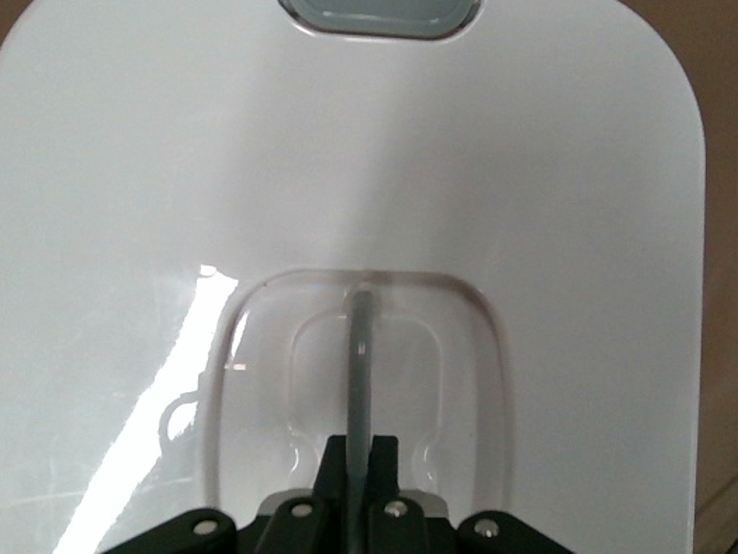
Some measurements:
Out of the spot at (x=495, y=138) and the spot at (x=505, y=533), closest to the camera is the spot at (x=505, y=533).
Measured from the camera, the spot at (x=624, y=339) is 186 millimeters away.
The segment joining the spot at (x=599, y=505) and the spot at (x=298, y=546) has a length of 128 millimeters.
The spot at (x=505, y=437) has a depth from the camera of 189 millimeters.
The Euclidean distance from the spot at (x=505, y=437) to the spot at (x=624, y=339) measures 54 millimeters.
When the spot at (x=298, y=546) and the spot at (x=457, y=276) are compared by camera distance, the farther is the spot at (x=457, y=276).
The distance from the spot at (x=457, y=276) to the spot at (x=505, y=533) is 94 millimeters.
